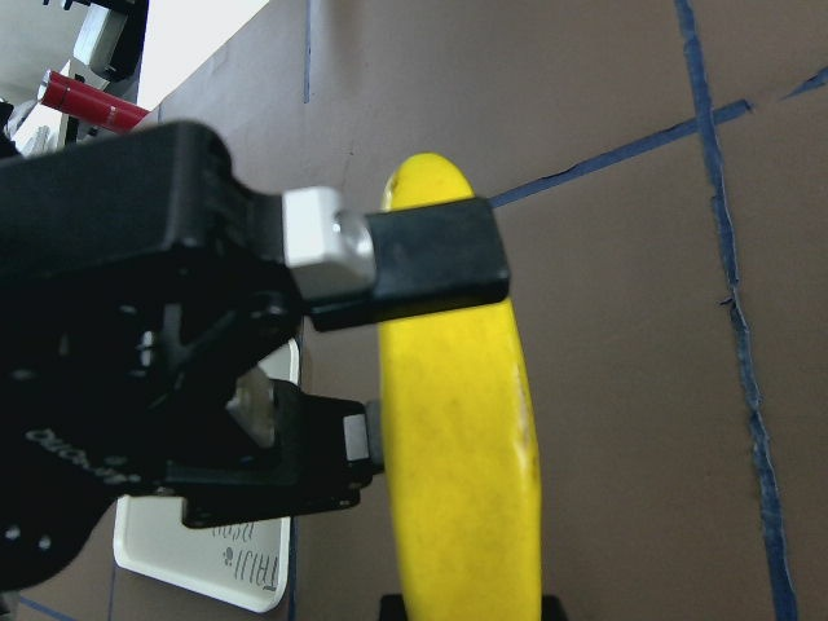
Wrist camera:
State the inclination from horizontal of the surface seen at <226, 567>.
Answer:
1 deg.
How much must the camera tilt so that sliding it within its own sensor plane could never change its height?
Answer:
45 deg.
